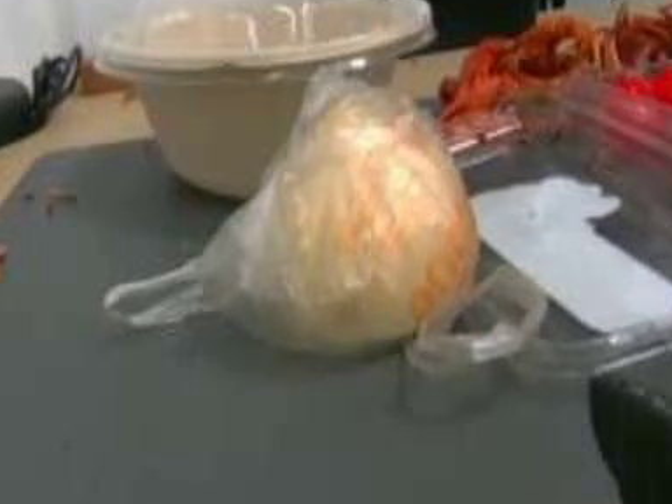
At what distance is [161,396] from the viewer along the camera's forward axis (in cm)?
28.1

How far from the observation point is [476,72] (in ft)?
1.635

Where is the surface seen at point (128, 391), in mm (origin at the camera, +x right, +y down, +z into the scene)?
(-72, 36, 287)

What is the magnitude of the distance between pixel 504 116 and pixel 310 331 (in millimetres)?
203

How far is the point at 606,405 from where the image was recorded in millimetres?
123

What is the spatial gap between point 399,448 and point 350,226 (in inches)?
2.38

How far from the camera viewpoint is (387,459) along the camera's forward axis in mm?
243

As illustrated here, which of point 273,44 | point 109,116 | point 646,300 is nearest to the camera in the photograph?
point 646,300

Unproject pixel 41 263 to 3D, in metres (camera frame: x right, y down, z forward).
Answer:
(-0.143, 0.004, 0.398)

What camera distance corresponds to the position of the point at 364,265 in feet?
0.917

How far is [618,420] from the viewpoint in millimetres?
119

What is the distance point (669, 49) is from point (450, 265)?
282 mm

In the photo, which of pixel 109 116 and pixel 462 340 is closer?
pixel 462 340

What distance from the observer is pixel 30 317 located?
0.346 metres

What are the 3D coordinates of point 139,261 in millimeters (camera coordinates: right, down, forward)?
(-92, 3, 389)

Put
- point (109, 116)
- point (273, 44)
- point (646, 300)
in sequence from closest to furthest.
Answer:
point (646, 300) → point (273, 44) → point (109, 116)

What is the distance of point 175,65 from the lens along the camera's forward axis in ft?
1.291

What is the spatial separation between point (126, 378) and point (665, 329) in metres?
0.172

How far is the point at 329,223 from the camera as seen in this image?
0.281m

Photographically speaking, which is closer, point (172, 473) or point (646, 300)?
point (172, 473)

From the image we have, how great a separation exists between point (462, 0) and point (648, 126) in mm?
348

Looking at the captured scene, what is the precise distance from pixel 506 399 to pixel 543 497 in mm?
43

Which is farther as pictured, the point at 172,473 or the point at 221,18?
the point at 221,18
